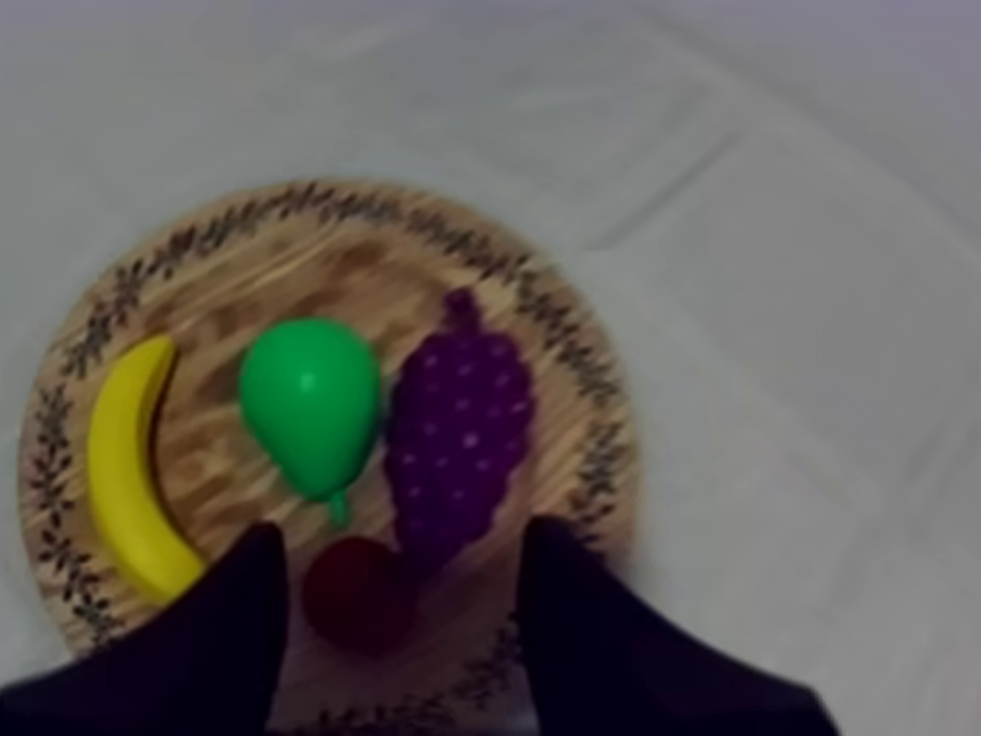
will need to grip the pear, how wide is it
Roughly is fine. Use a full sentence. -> The physical width of the pear comes out to 65 mm.
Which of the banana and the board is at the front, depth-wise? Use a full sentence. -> Measured from the camera, the closer of the banana and the board is the banana.
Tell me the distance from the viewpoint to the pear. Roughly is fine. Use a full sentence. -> In this image, the depth of the pear is roughly 315 mm.
